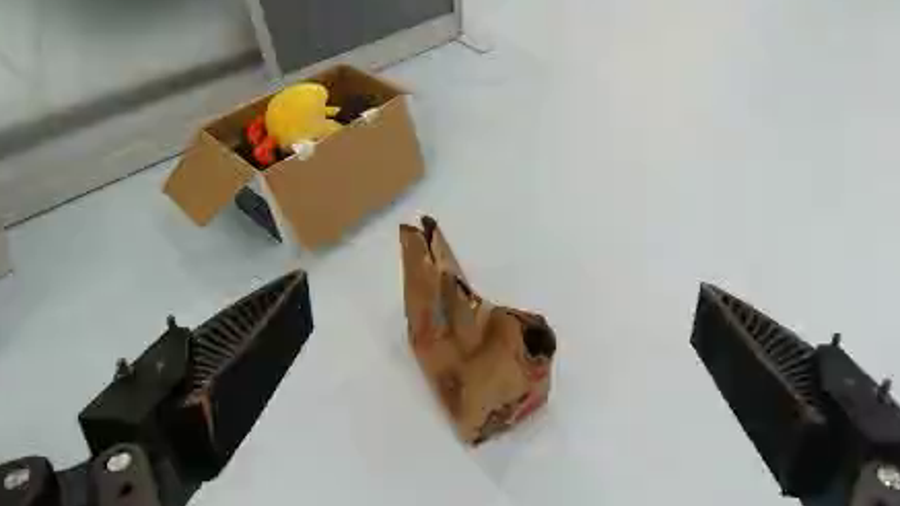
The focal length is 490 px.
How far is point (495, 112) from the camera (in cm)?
182.8
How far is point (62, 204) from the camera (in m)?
1.425
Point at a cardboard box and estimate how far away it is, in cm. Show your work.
Position in the image: (361, 169)
Edges: (190, 215), (410, 122)
Apparent size = √((410 − 190)² + (215 − 122)²) = 239 px
Real size ≈ 57.1 cm
Depth = focal length × real size / apparent size = 490 × 57.1 / 239 = 117.1 cm
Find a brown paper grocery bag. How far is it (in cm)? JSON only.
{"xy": [485, 354], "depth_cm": 83.5}
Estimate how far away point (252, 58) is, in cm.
162.4
